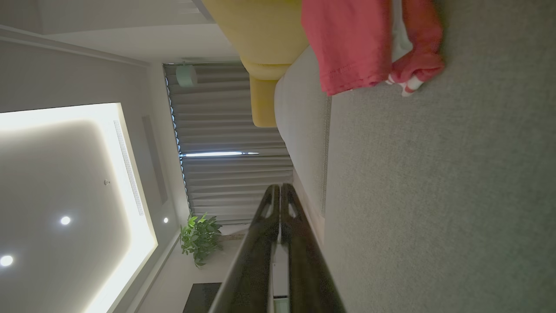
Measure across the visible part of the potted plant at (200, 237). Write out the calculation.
Actual size ≈ 75.4 cm
Opposite edges: (182, 253), (217, 223)
Size in the image = √((217 - 182)² + (253 - 223)²) = 46 px
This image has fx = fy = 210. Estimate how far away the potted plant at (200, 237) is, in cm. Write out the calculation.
Distance = focal length × actual size / size in the image = 210 × 75.4 / 46 = 344.2 cm
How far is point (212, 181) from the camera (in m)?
4.008
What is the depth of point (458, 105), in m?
0.123
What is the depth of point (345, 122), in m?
0.292
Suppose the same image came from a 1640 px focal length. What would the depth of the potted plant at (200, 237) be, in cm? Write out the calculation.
Distance = focal length × actual size / size in the image = 1640 × 75.4 / 46 = 2688.2 cm
